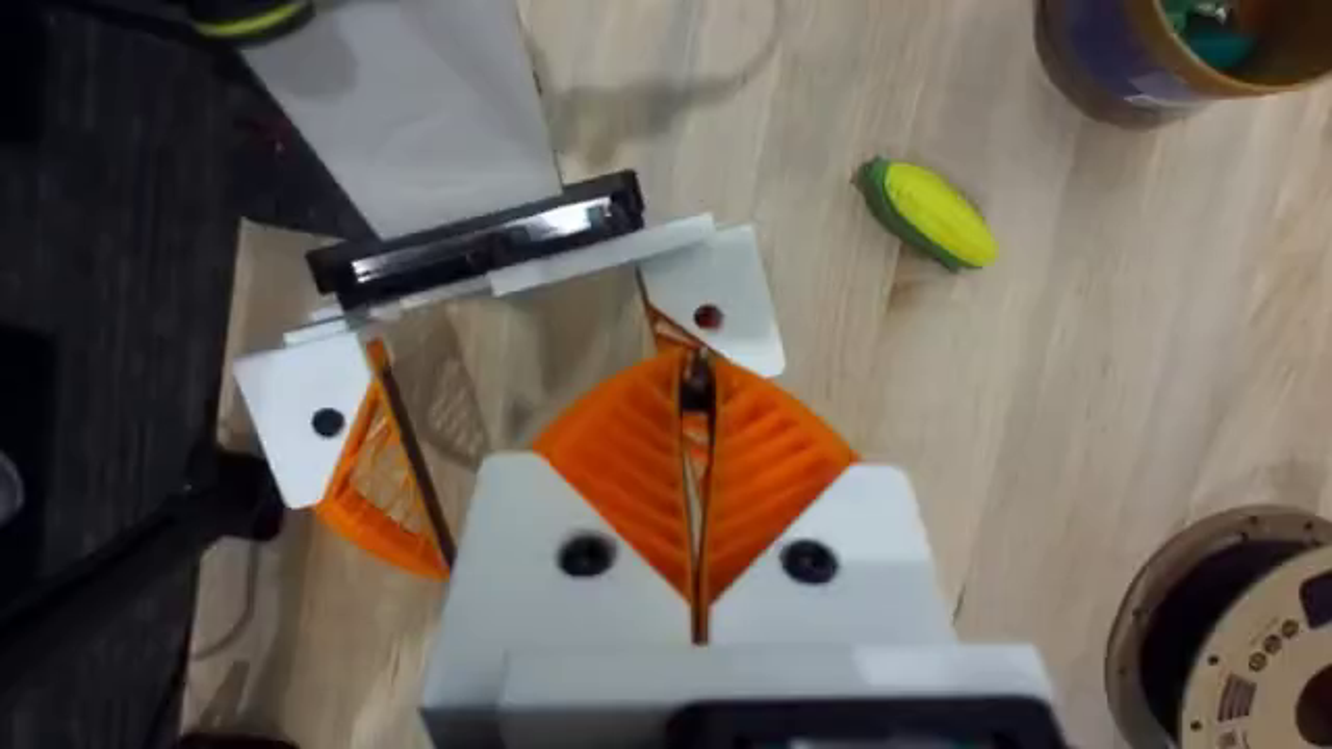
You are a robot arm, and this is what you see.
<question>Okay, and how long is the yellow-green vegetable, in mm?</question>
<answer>around 93 millimetres</answer>
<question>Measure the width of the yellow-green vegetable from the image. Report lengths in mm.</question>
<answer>around 40 millimetres</answer>
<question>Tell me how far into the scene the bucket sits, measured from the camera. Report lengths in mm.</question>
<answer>around 361 millimetres</answer>
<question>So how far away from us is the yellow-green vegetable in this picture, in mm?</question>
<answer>around 412 millimetres</answer>
